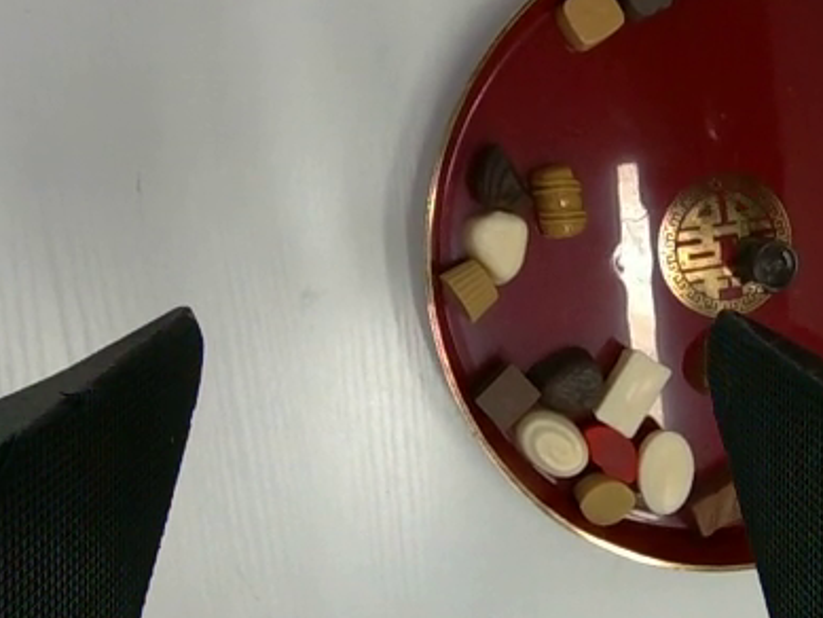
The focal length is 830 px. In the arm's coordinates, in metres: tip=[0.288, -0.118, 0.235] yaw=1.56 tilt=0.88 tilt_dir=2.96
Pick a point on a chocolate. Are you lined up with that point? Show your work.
Chocolate: pixel (570, 379)
Where the gripper would land, going straight down: (357, 266)
Gap right in the image ≈ 0.093 m
Gap up in the image ≈ -0.050 m
Image right, in the arm's axes = (cos(yaw), sin(yaw)) = (cos(1.56), sin(1.56)) = (0.011, 1.000)
Image up, in the arm's axes = (-sin(yaw), cos(yaw)) = (-1.000, 0.011)
Move = gap right × image right + gap up × image up = 0.093 × (0.011, 1.000) + (-0.050) × (-1.000, 0.011) = (0.051, 0.092) m
New position = tip + move = (0.288, -0.118) + (0.051, 0.092) = (0.339, -0.026) m
Distance to move = √(0.051² + 0.092²) = 0.105 m
Lined up (within 0.02 m)? 0.105 ≥ 0.02, so no
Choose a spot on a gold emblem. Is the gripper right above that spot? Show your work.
Gold emblem: pixel (716, 214)
Where the gripper would land, going straight down: (357, 266)
Gap right in the image ≈ 0.170 m
Gap up in the image ≈ 0.023 m
Image right, in the arm's axes = (cos(yaw), sin(yaw)) = (cos(1.56), sin(1.56)) = (0.011, 1.000)
Image up, in the arm's axes = (-sin(yaw), cos(yaw)) = (-1.000, 0.011)
Move = gap right × image right + gap up × image up = 0.170 × (0.011, 1.000) + 0.023 × (-1.000, 0.011) = (-0.021, 0.170) m
New position = tip + move = (0.288, -0.118) + (-0.021, 0.170) = (0.267, 0.052) m
Distance to move = √((-0.021)² + 0.170²) = 0.171 m
Lined up (within 0.02 m)? 0.171 ≥ 0.02, so no
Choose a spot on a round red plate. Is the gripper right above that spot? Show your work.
Round red plate: pixel (745, 100)
Where the gripper would land, going straight down: (357, 266)
Gap right in the image ≈ 0.185 m
Gap up in the image ≈ 0.078 m
Image right, in the arm's axes = (cos(yaw), sin(yaw)) = (cos(1.56), sin(1.56)) = (0.011, 1.000)
Image up, in the arm's axes = (-sin(yaw), cos(yaw)) = (-1.000, 0.011)
Move = gap right × image right + gap up × image up = 0.185 × (0.011, 1.000) + 0.078 × (-1.000, 0.011) = (-0.076, 0.186) m
New position = tip + move = (0.288, -0.118) + (-0.076, 0.186) = (0.212, 0.068) m
Distance to move = √((-0.076)² + 0.186²) = 0.201 m
Lined up (within 0.02 m)? 0.201 ≥ 0.02, so no
